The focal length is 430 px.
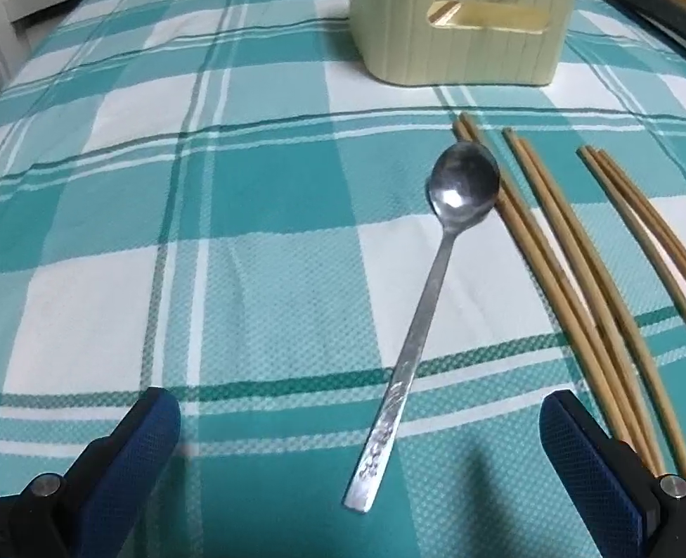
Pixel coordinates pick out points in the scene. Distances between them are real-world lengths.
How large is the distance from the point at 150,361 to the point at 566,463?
0.508 feet

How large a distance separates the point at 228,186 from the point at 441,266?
0.12 m

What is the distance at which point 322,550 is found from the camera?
0.12 meters

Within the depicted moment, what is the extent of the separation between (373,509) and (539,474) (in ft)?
0.20

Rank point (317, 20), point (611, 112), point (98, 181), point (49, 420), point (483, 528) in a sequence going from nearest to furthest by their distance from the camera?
point (483, 528)
point (49, 420)
point (98, 181)
point (611, 112)
point (317, 20)

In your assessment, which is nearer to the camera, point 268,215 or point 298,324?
point 298,324

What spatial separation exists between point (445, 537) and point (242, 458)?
7.6 cm

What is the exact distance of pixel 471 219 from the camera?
0.671 ft

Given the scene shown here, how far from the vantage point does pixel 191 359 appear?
0.545 ft

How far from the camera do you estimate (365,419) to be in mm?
152

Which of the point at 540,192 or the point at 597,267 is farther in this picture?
the point at 540,192

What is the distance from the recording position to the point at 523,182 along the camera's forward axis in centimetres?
22.8

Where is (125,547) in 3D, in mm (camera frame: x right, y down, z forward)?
(-79, 96, 120)

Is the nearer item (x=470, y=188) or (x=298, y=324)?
(x=298, y=324)

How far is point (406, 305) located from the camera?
181 millimetres

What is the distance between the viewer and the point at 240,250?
0.653 ft

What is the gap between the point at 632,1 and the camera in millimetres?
447

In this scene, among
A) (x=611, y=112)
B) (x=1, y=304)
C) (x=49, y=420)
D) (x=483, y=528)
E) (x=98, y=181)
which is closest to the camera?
(x=483, y=528)

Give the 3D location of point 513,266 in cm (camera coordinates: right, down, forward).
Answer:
(8.0, -0.6, 19.2)

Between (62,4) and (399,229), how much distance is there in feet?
2.47

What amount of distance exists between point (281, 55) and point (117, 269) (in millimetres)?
225

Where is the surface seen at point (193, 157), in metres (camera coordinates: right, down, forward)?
(-0.089, -0.071, 0.241)

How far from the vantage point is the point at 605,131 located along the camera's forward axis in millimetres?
264
